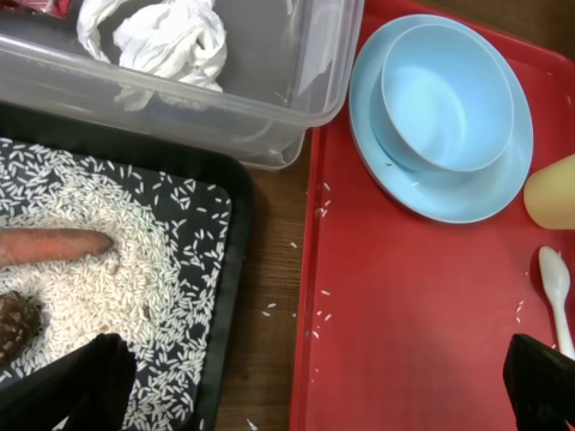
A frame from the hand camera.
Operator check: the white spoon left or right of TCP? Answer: Right.
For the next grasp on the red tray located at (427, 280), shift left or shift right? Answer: Right.
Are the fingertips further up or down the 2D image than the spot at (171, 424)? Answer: Up.
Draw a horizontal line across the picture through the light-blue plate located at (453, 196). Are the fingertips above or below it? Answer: Below.
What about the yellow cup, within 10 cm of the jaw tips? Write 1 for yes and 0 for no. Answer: 0
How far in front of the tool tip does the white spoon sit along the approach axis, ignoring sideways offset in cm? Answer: ~22.3 cm.
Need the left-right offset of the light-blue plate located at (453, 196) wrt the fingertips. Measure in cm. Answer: Right 11.7 cm.
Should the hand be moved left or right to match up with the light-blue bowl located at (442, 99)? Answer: Right.
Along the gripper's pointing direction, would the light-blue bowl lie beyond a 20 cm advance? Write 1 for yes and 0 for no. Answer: 1
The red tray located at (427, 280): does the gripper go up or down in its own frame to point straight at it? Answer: Down.
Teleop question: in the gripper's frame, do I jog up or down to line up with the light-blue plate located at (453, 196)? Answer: Down.
